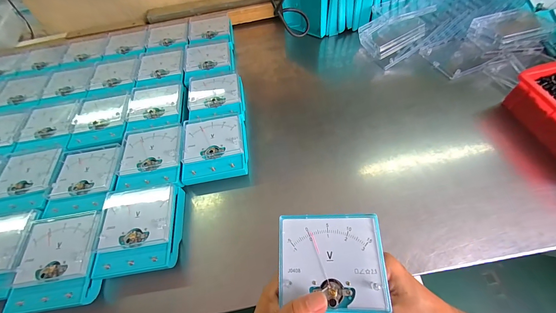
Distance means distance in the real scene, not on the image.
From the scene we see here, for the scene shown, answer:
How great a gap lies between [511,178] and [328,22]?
0.45 metres

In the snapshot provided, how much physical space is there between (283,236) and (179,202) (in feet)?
0.62

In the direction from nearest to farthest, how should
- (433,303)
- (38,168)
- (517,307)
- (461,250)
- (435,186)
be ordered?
1. (433,303)
2. (461,250)
3. (435,186)
4. (38,168)
5. (517,307)

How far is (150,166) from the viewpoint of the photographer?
37.9 centimetres

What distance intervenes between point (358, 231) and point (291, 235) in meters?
0.07

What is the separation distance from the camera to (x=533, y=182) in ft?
1.15

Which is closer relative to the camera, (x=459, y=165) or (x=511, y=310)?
(x=459, y=165)

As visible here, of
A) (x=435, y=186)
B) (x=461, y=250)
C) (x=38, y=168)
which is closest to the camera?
(x=461, y=250)

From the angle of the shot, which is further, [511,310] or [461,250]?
[511,310]

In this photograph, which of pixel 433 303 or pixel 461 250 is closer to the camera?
pixel 433 303

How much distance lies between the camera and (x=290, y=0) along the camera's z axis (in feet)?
1.83

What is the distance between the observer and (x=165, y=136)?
1.343 ft

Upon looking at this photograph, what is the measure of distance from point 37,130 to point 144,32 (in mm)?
318

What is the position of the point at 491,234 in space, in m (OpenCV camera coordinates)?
(0.277, 0.102, 0.311)

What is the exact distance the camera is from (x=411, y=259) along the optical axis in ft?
1.01

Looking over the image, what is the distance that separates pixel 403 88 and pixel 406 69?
6.5cm

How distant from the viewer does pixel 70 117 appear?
45.2cm

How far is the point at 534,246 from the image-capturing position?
29.8 cm

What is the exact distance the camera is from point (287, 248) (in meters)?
0.24

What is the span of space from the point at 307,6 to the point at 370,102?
279 mm

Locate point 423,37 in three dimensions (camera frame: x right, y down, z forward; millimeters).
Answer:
(301, -245, 496)

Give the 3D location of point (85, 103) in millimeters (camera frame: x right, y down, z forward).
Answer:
(-379, -104, 471)

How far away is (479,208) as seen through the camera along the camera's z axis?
0.33 m
